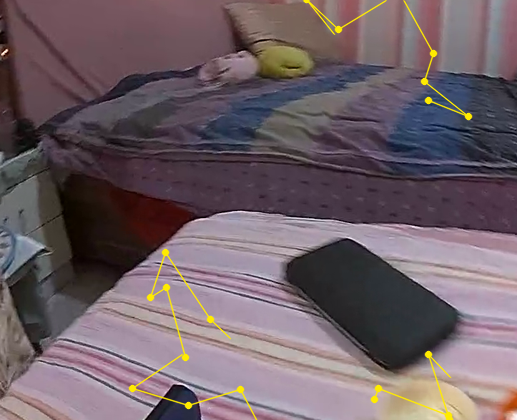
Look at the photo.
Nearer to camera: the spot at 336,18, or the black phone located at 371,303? The black phone located at 371,303.
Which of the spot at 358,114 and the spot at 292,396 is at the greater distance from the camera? The spot at 358,114.
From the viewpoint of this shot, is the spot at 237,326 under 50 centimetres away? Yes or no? Yes.
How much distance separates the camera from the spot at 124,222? 129.4 centimetres.
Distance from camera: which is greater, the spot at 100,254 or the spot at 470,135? The spot at 100,254.
